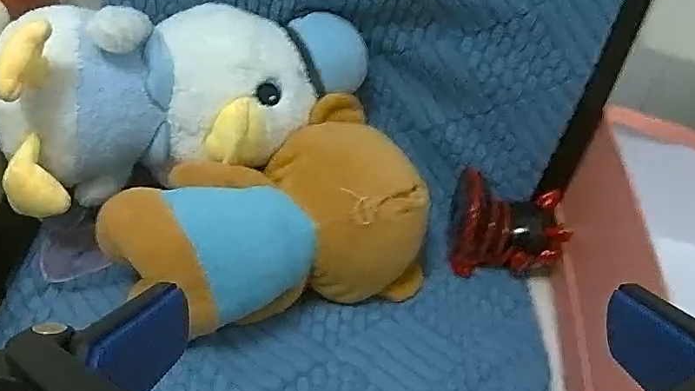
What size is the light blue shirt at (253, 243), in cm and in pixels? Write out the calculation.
True size ≈ 6.9 cm
Edges: (227, 187), (278, 295)
Apparent size = sqrt((278 - 227)^2 + (295 - 187)^2) = 119 px
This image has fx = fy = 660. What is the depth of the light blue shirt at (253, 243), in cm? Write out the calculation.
Distance = focal length * true size / apparent size = 660 * 6.9 / 119 = 38.3 cm
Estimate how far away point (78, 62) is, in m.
0.349
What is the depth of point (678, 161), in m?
0.547
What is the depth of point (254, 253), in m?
0.351
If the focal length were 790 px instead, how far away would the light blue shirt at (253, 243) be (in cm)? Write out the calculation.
Distance = focal length * true size / apparent size = 790 * 6.9 / 119 = 45.8 cm
